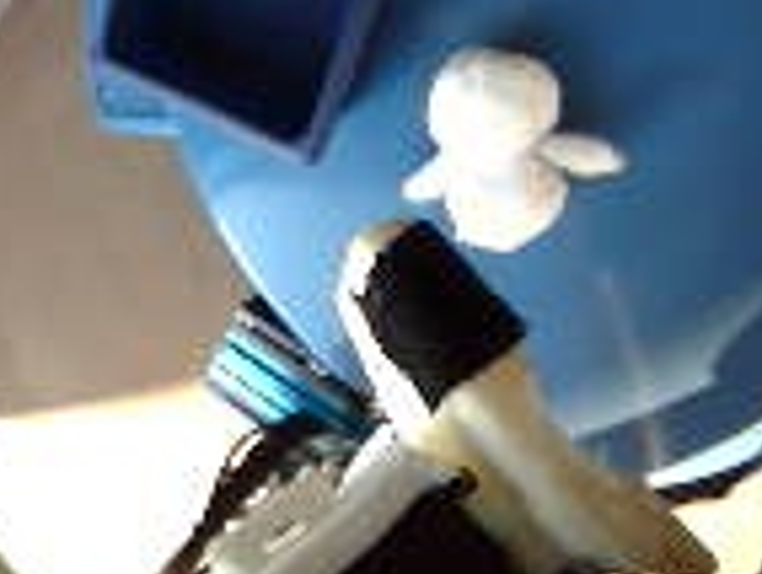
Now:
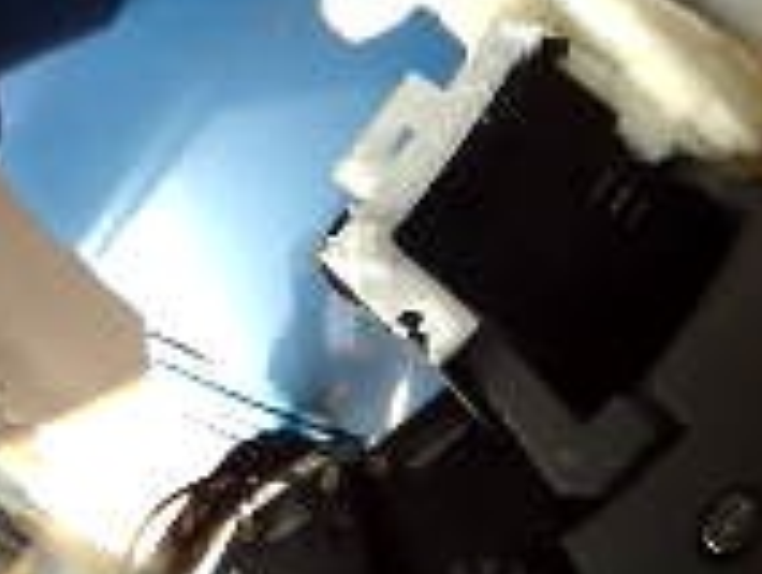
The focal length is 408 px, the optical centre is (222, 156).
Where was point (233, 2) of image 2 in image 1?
[402, 139]
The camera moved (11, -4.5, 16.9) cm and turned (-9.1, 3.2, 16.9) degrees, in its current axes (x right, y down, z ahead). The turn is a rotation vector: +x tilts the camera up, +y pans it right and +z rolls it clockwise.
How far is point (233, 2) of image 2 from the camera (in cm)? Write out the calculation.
Same point in image 1: (402, 139)
Lens distortion: too large to triangulate
Depth ≈ 15.5 cm
